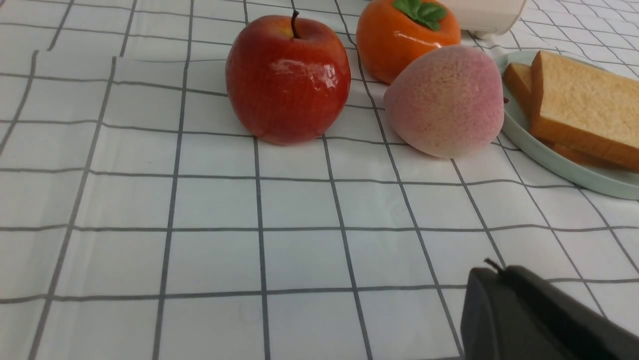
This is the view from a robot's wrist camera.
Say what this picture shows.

The picture shows some fruit and a plate of toasted bread on a white surface with dark grid lines.

I wonder if the toasted bread at pixel 579,99 is further away from the camera than pixel 160,149. Return JSON.

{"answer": true}

Am I right that pixel 20,144 is closer to the camera than pixel 372,52, or not? Return JSON.

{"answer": true}

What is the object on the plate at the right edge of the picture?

It is toasted bread.

Looking at this photo, what's the depth of pixel 605,155 (m)? Roughly is fine. Return JSON.

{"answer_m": 0.34}

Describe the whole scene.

A white surface with a grid of dark lines fills most of the view, with a red apple, a pinkish peach-like fruit and an orange fruit with green leaves grouped near the top. To the right, slices of toasted bread rest on a pale green plate. A dark part, likely of the gripper, shows in the bottom right corner.

